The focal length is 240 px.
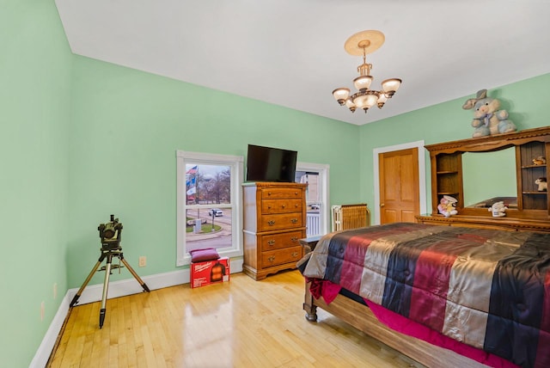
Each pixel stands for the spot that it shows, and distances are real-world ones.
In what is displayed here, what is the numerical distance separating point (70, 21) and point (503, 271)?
368 cm

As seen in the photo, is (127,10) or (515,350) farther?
(127,10)

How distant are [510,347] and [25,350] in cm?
256

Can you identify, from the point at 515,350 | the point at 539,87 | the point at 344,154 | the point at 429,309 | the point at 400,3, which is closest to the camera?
the point at 515,350

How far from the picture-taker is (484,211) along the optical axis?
3.58m

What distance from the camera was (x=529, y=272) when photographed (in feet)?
3.73

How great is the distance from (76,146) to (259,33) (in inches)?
90.0

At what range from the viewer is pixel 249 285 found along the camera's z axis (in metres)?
3.08

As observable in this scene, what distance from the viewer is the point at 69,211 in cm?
252

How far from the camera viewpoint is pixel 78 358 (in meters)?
1.72

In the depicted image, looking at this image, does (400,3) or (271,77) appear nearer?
(400,3)

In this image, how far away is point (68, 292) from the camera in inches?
96.6

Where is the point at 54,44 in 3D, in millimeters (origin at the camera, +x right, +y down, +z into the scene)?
(-1834, -1162, 1970)

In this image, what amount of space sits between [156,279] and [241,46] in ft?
9.51

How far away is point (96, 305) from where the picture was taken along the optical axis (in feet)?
8.28

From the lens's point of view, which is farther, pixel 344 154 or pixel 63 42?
pixel 344 154

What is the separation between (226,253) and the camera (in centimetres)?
352

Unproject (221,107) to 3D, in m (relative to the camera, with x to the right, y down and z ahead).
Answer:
(-0.80, -1.15, 3.54)

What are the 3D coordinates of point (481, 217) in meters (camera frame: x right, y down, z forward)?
(3.03, 0.49, 3.48)

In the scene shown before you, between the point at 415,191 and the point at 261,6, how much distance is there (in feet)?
13.1

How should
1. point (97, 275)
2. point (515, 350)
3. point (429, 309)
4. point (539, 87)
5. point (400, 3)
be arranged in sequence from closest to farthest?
point (515, 350)
point (429, 309)
point (400, 3)
point (97, 275)
point (539, 87)

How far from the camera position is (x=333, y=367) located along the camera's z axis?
161 cm

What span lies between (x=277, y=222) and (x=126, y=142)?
7.21 feet
